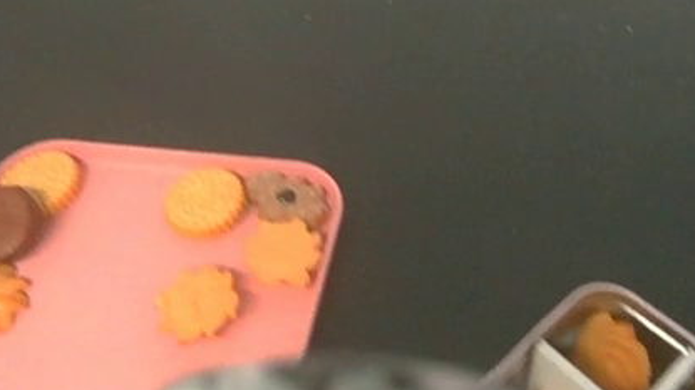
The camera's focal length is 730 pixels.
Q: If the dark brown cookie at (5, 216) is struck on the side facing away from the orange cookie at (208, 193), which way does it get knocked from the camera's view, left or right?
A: Right.
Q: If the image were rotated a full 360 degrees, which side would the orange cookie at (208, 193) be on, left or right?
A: Left.
